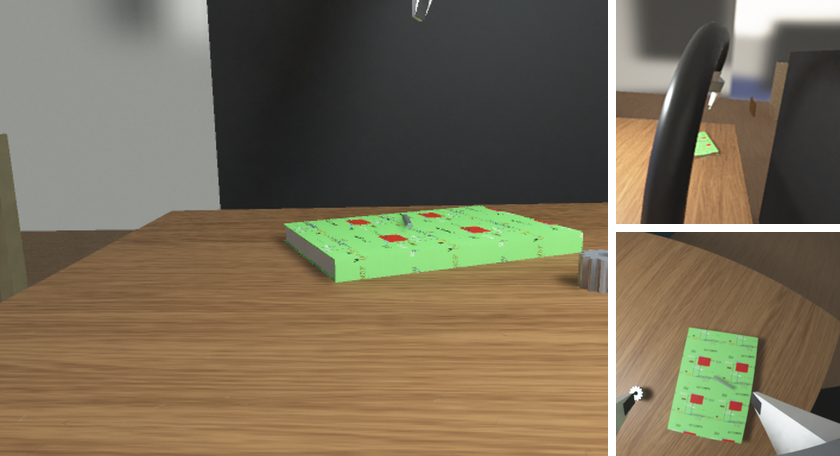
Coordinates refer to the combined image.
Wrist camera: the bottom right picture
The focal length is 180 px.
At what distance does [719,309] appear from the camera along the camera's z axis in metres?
0.410

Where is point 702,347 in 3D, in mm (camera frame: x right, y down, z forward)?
(-53, 7, 364)

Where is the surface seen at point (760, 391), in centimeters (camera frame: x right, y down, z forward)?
(6.8, 9.7, 36.0)

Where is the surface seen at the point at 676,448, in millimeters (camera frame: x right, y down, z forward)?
(-98, 215, 315)

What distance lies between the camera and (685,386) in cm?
33.8

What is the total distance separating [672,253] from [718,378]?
377 millimetres

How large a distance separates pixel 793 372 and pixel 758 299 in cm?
18.8

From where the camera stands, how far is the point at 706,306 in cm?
41.0

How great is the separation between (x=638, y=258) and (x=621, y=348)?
29.0cm

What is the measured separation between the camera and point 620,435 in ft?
1.021

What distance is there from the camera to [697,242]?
1634mm

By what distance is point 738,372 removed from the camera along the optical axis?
35.3cm

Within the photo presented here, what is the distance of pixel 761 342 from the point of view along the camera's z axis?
0.391 meters

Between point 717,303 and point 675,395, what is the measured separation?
0.746 ft

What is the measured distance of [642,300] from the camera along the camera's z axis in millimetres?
411

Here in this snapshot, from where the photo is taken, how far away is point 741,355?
363 millimetres
